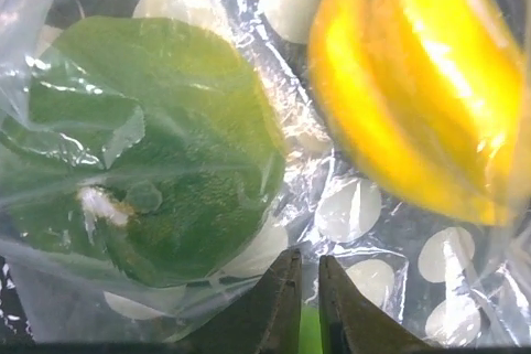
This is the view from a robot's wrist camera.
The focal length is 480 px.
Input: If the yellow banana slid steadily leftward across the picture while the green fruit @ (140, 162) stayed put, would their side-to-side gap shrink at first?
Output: Yes.
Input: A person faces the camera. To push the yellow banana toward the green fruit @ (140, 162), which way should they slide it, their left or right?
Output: Right.
